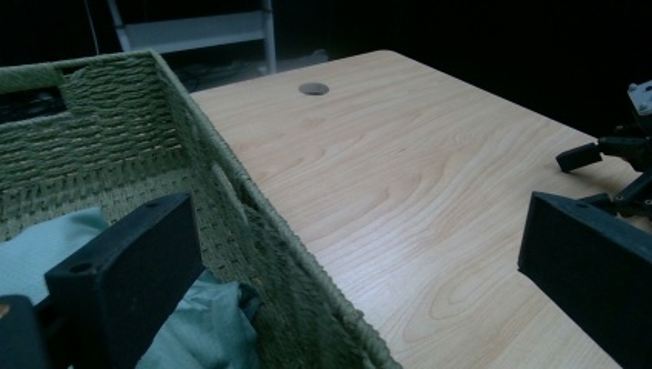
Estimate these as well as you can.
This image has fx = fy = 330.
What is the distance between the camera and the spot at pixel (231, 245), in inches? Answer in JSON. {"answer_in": 11.3}
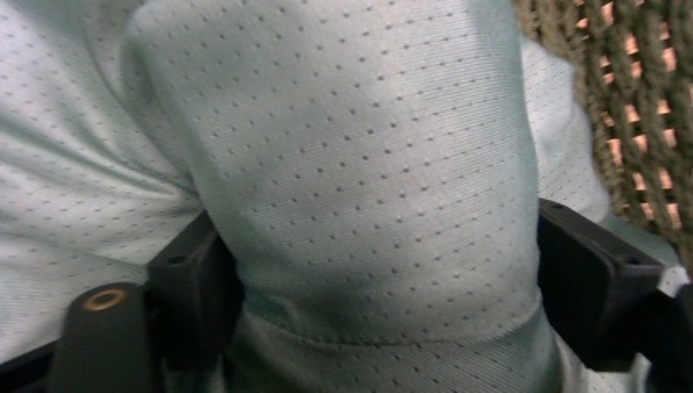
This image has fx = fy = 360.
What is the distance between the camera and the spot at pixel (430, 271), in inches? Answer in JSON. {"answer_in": 2.6}
